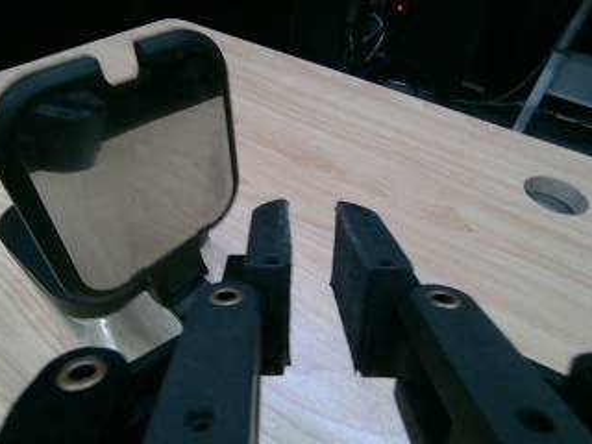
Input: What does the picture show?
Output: A black two-fingered gripper reaches over a light wood tabletop, beside a container with a raised, black-framed flap.
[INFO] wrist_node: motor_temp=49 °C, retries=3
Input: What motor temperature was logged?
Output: 49 °C
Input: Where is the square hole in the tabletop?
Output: The hole in the tabletop is round, not square, and it's over on the right side.
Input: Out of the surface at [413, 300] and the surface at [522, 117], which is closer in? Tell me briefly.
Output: The surface at [413, 300], it seems.
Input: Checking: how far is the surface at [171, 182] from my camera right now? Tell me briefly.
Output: 0.135 m, roughly.
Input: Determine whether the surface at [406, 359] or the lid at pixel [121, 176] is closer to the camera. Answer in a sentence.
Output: I'd say the surface at [406, 359].
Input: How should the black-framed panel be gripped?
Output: Grip it gently by its dark rim, avoiding the smooth middle so it doesn't get scratched.
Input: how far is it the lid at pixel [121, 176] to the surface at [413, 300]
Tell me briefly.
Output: About 0.091 m, straight-line.
